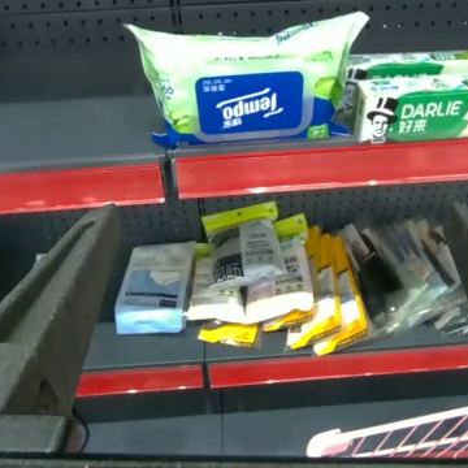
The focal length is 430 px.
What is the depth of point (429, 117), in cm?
39.9
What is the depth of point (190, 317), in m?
0.745
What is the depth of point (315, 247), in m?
0.859
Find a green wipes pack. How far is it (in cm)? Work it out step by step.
Position in the image: (243, 89)
Edge pixels: (247, 38), (252, 138)
Size in the image = √((252 − 247)² + (138 − 38)²) = 100 px
True size ≈ 8.6 cm
Depth = focal length × true size / size in the image = 430 × 8.6 / 100 = 37.0 cm
